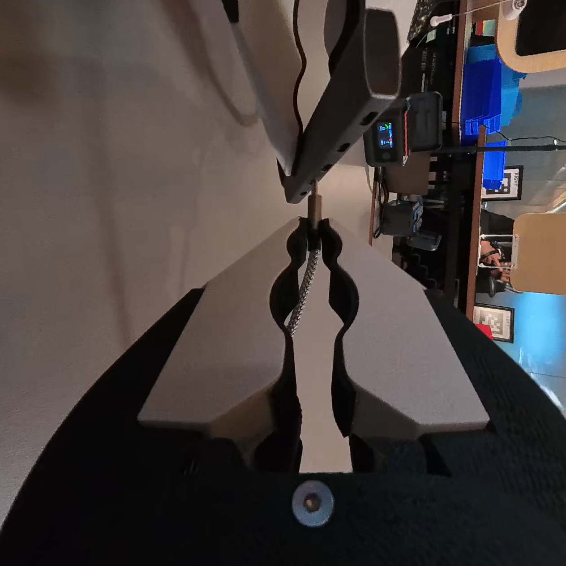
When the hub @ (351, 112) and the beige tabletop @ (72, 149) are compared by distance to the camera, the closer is the hub.
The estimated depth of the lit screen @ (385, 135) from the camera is 423 millimetres.
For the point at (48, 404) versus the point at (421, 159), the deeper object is the point at (421, 159).
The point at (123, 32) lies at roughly 145 millimetres from the camera.
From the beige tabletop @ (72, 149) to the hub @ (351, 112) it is 107 millimetres.
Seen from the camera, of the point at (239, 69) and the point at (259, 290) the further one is the point at (239, 69).
